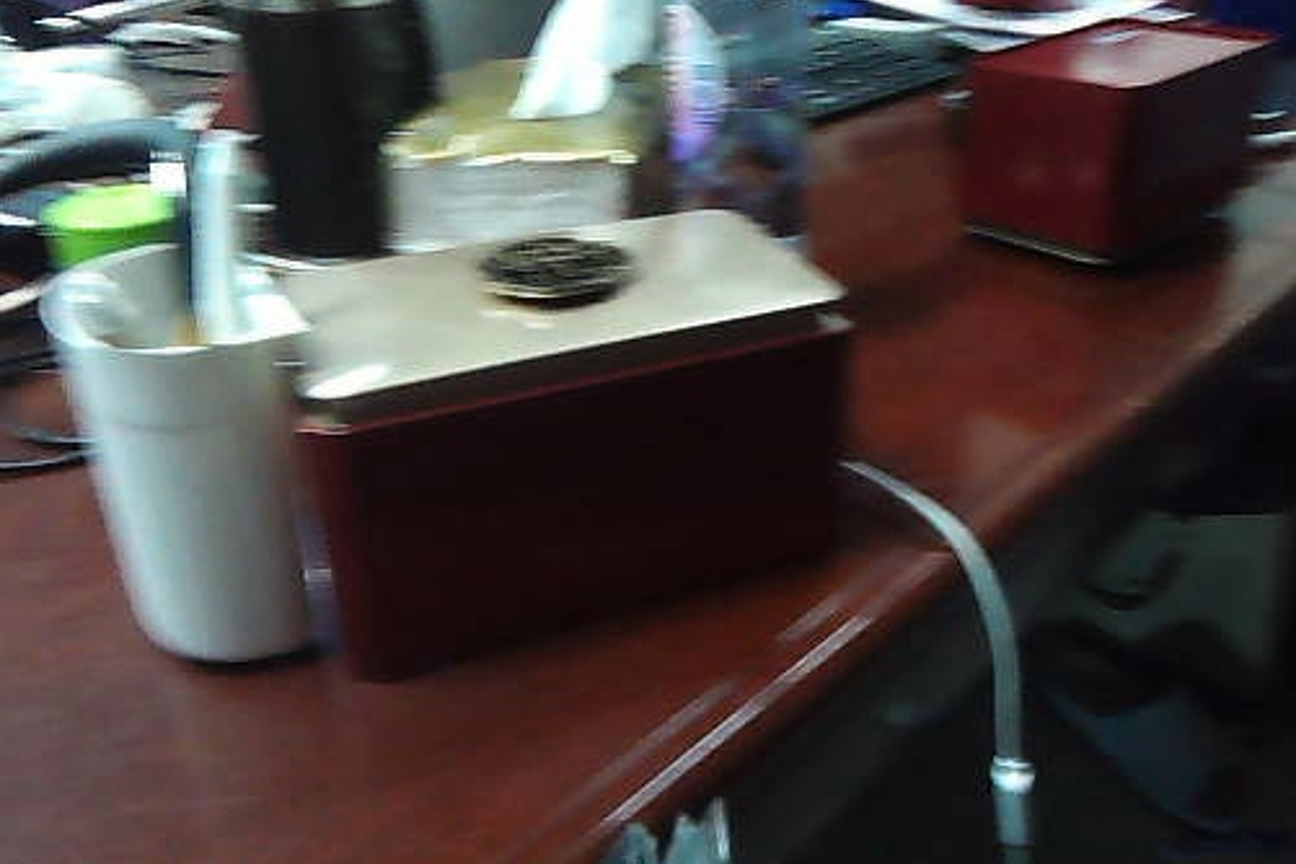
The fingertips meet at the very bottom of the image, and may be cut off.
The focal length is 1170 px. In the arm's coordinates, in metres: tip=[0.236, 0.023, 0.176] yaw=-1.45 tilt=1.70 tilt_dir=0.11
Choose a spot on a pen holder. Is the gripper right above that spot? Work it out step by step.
Pen holder: at (184, 464)
Where the gripper would land: below the picture
Offset right in the picture ≈ -0.147 m
Offset up in the picture ≈ 0.194 m
Picture right, in the arm's axes = (cos(yaw), sin(yaw)) = (cos(-1.45), sin(-1.45)) = (0.121, -0.993)
Picture up, in the arm's axes = (-sin(yaw), cos(yaw)) = (0.993, 0.121)
Move = offset right × picture right + offset up × picture up = -0.147 × (0.121, -0.993) + 0.194 × (0.993, 0.121) = (0.175, 0.169) m
Target = tip + move = (0.236, 0.023) + (0.175, 0.169) = (0.411, 0.192) m
Length of the move = √(0.175² + 0.169²) = 0.243 m
Lined up (within 0.02 m)? 0.243 ≥ 0.02, so no
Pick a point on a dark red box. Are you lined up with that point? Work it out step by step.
Dark red box: at (575, 464)
Where the gripper would land: below the picture
Offset right in the picture ≈ -0.051 m
Offset up in the picture ≈ 0.216 m
Picture right, in the arm's axes = (cos(yaw), sin(yaw)) = (cos(-1.45), sin(-1.45)) = (0.121, -0.993)
Picture up, in the arm's axes = (-sin(yaw), cos(yaw)) = (0.993, 0.121)
Move = offset right × picture right + offset up × picture up = -0.051 × (0.121, -0.993) + 0.216 × (0.993, 0.121) = (0.208, 0.077) m
Target = tip + move = (0.236, 0.023) + (0.208, 0.077) = (0.444, 0.100) m
Length of the move = √(0.208² + 0.077²) = 0.222 m
Lined up (within 0.02 m)? 0.222 ≥ 0.02, so no
